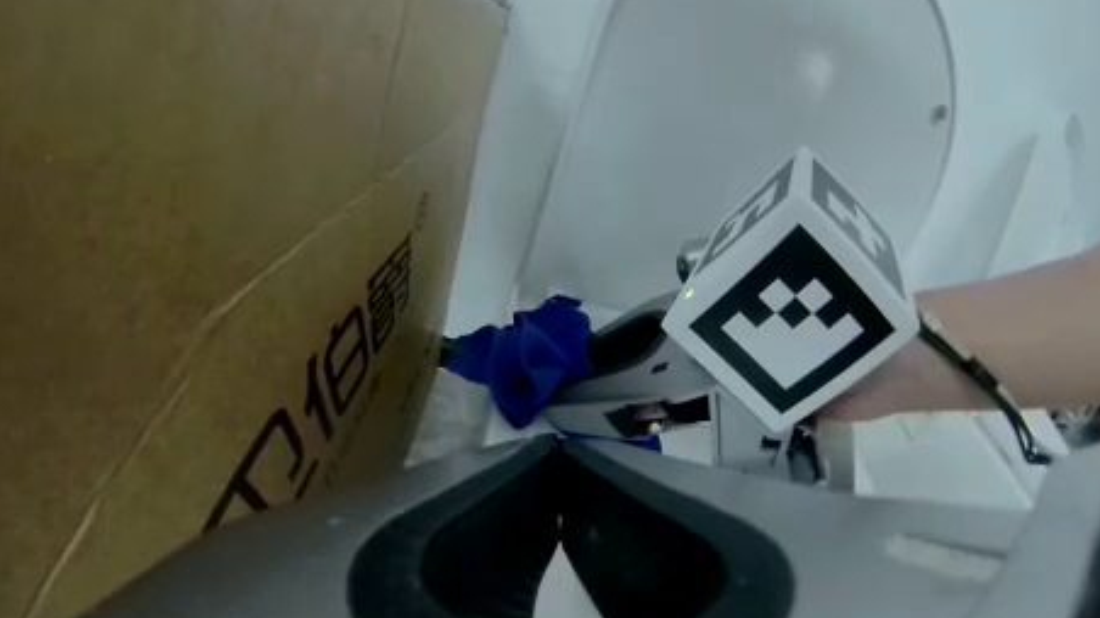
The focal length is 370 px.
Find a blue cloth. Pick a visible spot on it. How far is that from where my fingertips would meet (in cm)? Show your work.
Where the fingertips would meet: at (568, 428), depth ≈ 11.0 cm
Blue cloth: at (526, 361), depth ≈ 20.5 cm
Ahead = object depth - fingertip depth = 20.5 - 11.0 = 9.5 cm
Right of the fingertips ≈ -1.8 cm
Down from the fingertips ≈ 0.5 cm
Straight-line distance = √(ahead² + right² + down²) = √(9.5² + (-1.8)² + 0.5²) = 9.7 cm
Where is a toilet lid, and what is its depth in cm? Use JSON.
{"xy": [770, 25], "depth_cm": 21.9}
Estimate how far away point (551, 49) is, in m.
0.451
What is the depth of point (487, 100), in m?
0.485
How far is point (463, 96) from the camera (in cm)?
34.5
